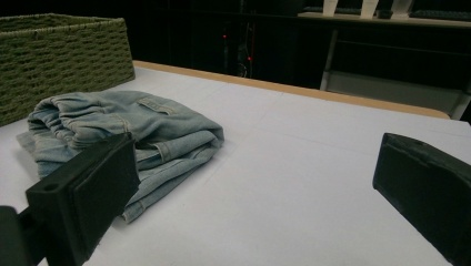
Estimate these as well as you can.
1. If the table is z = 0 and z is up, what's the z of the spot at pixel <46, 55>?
8 cm.
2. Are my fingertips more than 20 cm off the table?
No.
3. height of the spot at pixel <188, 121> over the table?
4 cm.
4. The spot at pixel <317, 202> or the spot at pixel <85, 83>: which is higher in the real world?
The spot at pixel <85, 83>.
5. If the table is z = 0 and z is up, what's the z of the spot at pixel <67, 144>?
5 cm.
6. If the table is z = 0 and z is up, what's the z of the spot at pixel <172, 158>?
2 cm.
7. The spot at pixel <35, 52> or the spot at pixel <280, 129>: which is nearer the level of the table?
The spot at pixel <280, 129>.
